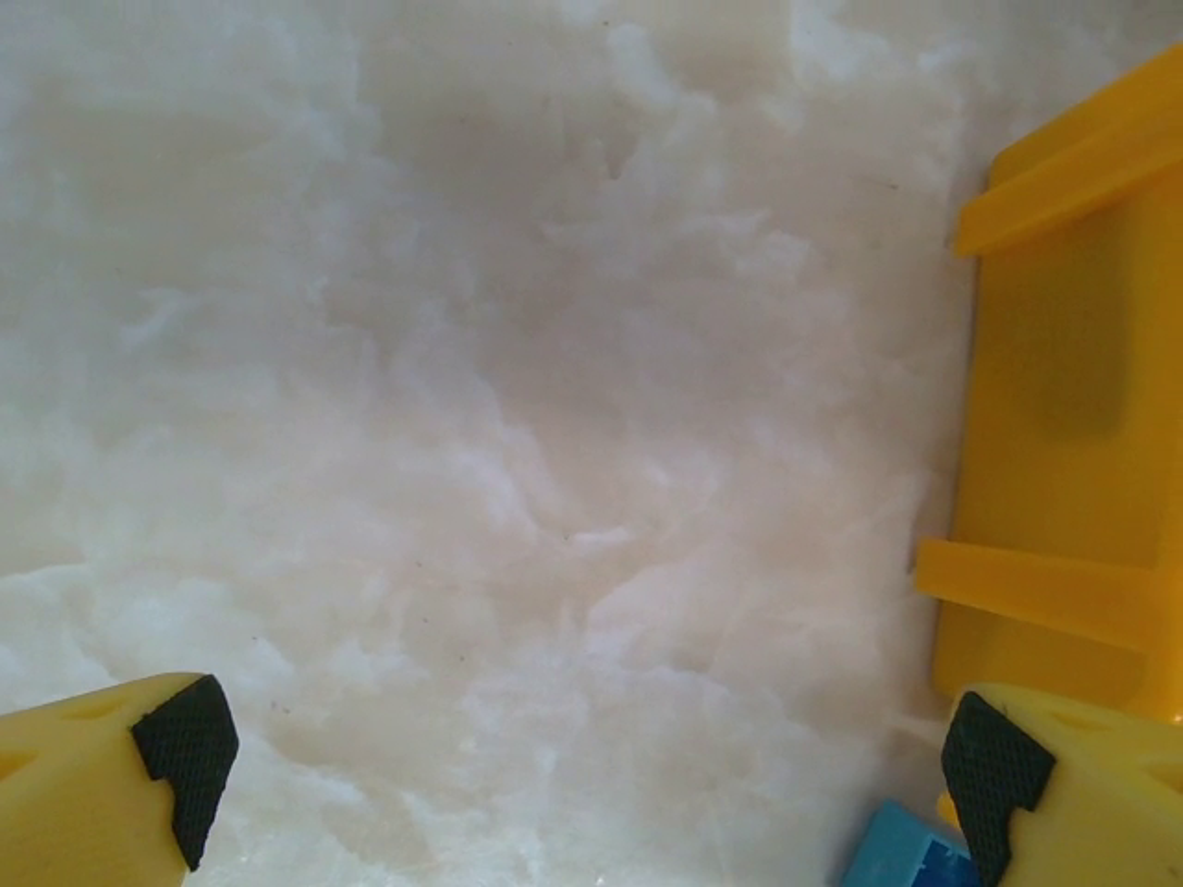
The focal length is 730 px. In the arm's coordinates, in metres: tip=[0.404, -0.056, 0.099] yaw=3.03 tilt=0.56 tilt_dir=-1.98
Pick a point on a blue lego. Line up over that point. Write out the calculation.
Blue lego: at (901, 850)
Where the gripper would land: (522, 616)
Gap right in the image ≈ 0.089 m
Gap up in the image ≈ -0.054 m
Image right, in the arm's axes = (cos(yaw), sin(yaw)) = (cos(3.03), sin(3.03)) = (-0.994, 0.111)
Image up, in the arm's axes = (-sin(yaw), cos(yaw)) = (-0.111, -0.994)
Move = gap right * image right + gap up * image up = 0.089 * (-0.994, 0.111) + (-0.054) * (-0.111, -0.994) = (-0.082, 0.064) m
Goal = tip + move = (0.404, -0.056) + (-0.082, 0.064) = (0.322, 0.008) m
Distance to move = sqrt((-0.082)^2 + 0.064^2) = 0.104 m
Lined up already (within 0.02 m)? 0.104 >= 0.02, so no
